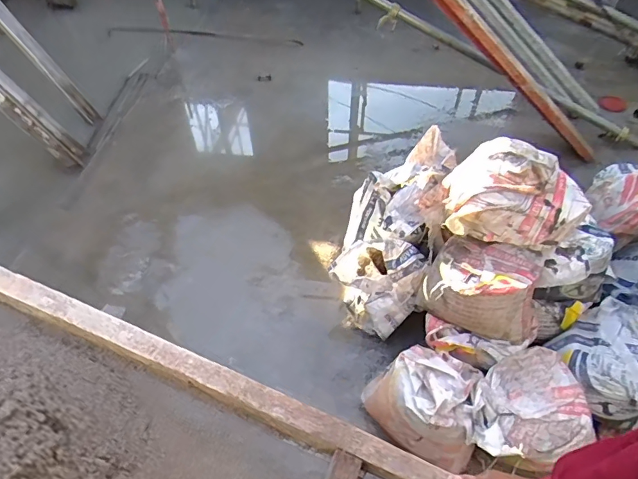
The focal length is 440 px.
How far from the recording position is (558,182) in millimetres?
1333

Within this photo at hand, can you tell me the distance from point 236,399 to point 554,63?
2493 millimetres

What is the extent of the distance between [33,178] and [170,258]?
3.180 feet

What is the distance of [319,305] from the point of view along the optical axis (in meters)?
1.734

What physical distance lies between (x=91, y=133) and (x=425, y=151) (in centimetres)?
189.4

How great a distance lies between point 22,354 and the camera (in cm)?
69.7

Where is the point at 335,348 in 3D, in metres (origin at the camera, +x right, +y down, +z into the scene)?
(0.060, 0.401, 1.612)

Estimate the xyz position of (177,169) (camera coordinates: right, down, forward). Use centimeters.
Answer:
(-74.2, -36.8, 230.4)

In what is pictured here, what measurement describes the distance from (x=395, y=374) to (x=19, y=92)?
88.10 inches

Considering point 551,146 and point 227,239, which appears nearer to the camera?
point 227,239

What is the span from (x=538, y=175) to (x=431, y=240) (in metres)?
0.424

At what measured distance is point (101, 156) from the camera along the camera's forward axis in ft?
7.643

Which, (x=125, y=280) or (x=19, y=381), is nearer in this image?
(x=19, y=381)

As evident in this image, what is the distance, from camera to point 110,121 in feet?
8.418

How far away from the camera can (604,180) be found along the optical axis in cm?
180.9

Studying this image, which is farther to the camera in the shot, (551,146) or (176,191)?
(551,146)

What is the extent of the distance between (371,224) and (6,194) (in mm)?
1893

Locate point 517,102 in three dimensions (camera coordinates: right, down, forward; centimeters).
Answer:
(116.3, -80.5, 258.2)

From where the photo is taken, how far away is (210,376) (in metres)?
0.686

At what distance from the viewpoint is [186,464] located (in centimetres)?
67.4

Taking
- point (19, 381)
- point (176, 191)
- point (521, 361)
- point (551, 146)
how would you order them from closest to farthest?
1. point (19, 381)
2. point (521, 361)
3. point (176, 191)
4. point (551, 146)

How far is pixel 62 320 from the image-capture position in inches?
28.53

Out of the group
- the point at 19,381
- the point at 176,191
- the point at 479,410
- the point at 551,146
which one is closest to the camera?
the point at 19,381
